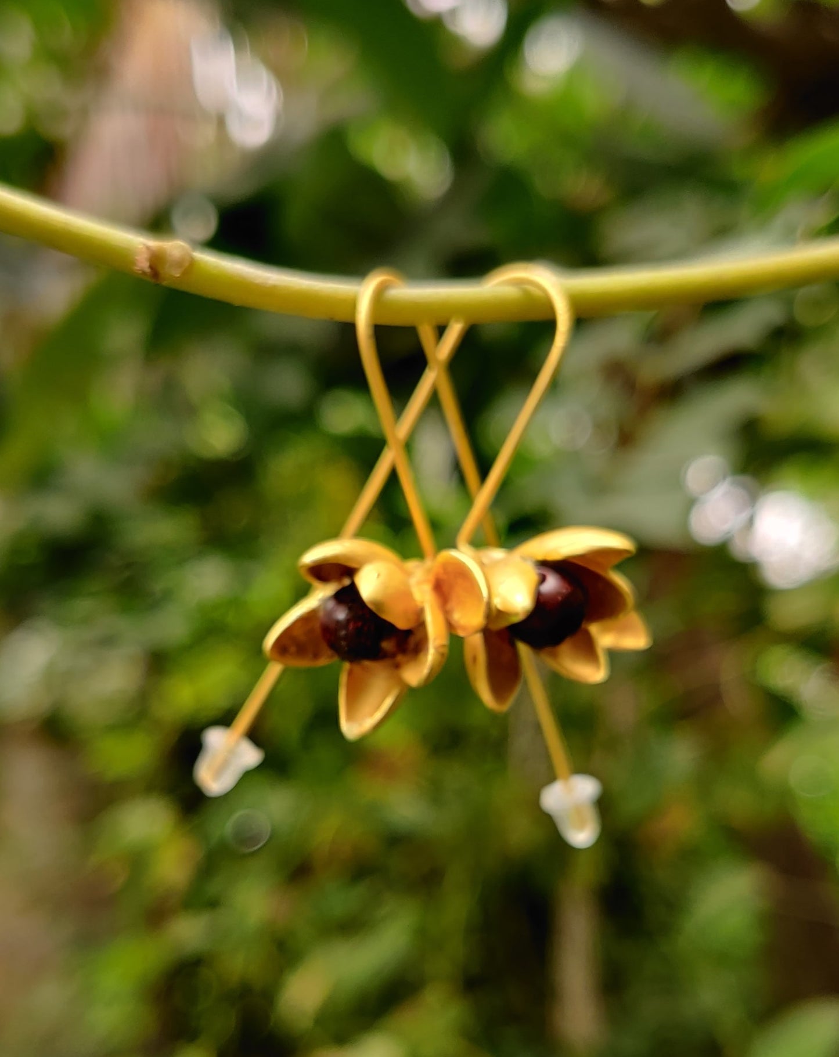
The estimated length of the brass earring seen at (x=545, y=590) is 5 centimeters.
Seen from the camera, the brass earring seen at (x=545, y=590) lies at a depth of 8 centimeters.
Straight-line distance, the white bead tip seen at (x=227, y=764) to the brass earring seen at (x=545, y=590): 3 centimeters.
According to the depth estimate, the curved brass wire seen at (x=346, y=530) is 9 centimeters from the camera.
